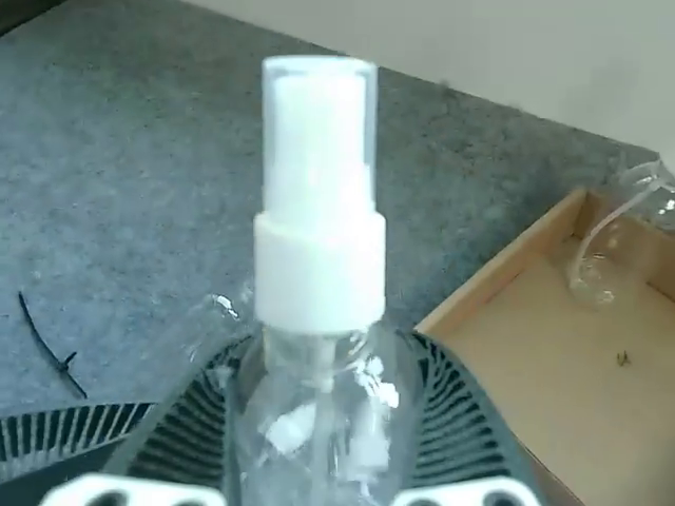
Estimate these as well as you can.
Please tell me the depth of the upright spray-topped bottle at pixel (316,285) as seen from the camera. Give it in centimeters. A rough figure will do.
Roughly 9 cm.
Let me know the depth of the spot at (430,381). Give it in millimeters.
Roughly 103 mm.
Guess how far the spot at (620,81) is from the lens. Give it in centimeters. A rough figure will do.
Roughly 34 cm.
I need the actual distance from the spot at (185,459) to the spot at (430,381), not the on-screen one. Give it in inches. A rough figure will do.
Roughly 2 in.
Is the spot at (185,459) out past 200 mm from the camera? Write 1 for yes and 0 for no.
0
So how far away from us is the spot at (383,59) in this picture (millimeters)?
Roughly 445 mm.
